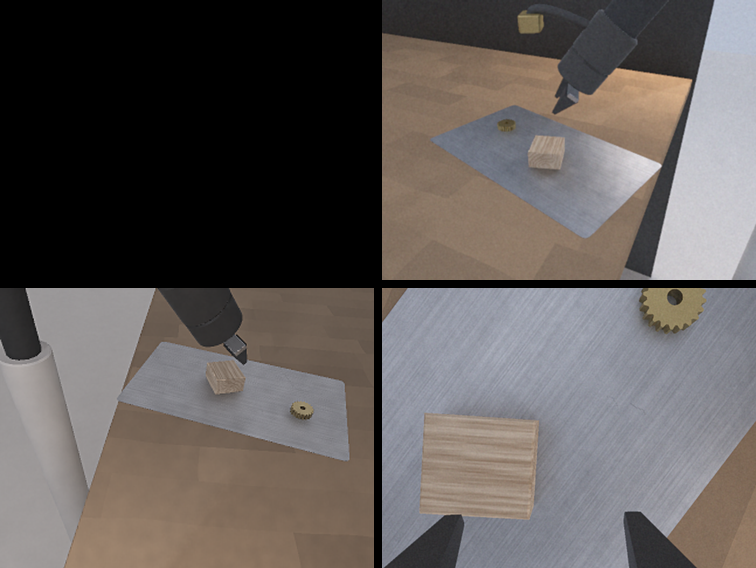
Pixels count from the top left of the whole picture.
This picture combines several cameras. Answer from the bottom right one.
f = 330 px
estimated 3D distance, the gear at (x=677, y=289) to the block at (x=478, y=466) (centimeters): 14.1
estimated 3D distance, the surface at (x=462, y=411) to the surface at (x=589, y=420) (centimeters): 7.3
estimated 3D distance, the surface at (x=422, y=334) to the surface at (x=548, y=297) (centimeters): 7.4
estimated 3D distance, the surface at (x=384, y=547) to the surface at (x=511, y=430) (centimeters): 10.7
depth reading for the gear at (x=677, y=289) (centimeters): 18.3
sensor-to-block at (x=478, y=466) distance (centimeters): 16.3
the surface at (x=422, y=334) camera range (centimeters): 19.0
